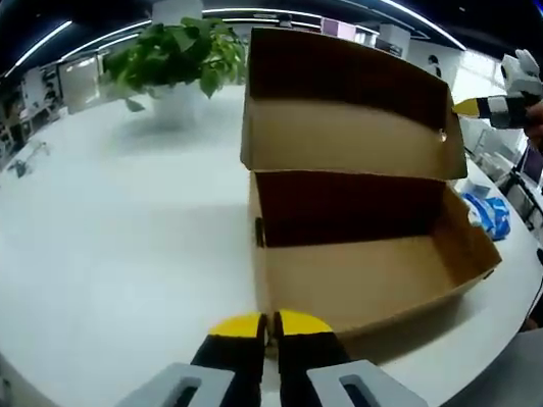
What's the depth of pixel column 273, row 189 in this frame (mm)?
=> About 216 millimetres from the camera.
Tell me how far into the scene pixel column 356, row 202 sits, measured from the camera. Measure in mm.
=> The camera is 230 millimetres from pixel column 356, row 202.
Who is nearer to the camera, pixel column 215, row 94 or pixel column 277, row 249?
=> Pixel column 277, row 249, I think.
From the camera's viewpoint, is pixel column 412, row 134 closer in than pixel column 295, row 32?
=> No
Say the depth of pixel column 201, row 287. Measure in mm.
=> That's 207 millimetres.
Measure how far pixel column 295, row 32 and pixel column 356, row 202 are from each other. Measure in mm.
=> My estimate is 211 millimetres.
